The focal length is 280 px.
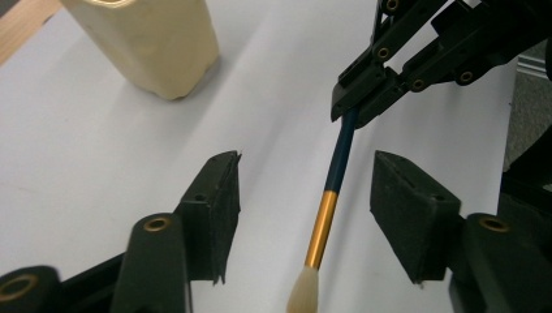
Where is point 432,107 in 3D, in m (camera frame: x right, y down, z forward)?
(0.142, -0.045, 0.256)

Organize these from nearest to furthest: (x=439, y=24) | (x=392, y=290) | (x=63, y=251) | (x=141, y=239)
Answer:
1. (x=141, y=239)
2. (x=439, y=24)
3. (x=392, y=290)
4. (x=63, y=251)

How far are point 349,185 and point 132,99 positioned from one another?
224mm

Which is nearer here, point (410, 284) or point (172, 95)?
point (410, 284)

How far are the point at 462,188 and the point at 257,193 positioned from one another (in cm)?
16.7

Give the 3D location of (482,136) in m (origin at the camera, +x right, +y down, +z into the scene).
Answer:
(0.178, -0.018, 0.242)

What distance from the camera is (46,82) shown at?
29.6 cm

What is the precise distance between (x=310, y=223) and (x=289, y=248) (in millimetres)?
25

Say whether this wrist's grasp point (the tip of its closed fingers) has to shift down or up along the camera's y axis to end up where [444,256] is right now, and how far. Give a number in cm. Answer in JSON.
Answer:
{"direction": "down", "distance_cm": 1.8}

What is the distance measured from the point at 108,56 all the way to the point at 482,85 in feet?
1.110

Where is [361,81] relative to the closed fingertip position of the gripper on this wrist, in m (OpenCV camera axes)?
(0.037, -0.048, 0.040)

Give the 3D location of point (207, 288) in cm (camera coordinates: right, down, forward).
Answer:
(-5.1, 9.9, 21.0)

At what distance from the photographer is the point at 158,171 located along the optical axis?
0.249 m

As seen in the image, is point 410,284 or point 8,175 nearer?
point 410,284

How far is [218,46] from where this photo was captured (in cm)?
28.3

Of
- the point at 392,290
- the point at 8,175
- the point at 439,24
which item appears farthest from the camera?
the point at 8,175

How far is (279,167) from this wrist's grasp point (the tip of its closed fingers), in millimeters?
130

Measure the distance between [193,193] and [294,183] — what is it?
167 millimetres

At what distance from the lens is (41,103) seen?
0.285 metres

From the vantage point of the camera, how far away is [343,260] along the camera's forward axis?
0.695 feet

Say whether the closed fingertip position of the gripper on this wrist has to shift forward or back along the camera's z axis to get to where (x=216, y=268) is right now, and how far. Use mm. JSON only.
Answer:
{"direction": "back", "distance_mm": 37}

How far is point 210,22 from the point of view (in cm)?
25.5

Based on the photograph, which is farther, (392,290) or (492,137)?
(492,137)

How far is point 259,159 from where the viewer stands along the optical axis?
24.7 centimetres

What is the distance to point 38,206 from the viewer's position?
9.57 inches

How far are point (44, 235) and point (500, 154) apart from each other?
386 mm

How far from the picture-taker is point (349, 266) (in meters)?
0.210
